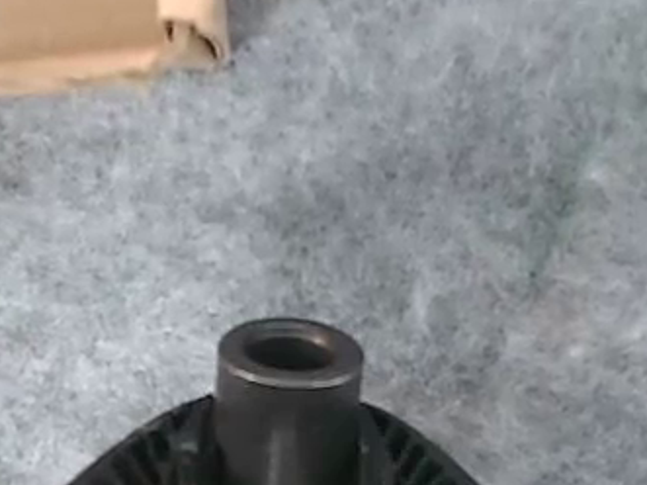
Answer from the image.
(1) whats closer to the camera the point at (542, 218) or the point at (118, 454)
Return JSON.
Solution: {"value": "point at (118, 454)"}
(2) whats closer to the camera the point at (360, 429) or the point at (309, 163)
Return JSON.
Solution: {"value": "point at (360, 429)"}
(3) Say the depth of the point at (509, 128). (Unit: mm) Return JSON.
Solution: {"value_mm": 140}
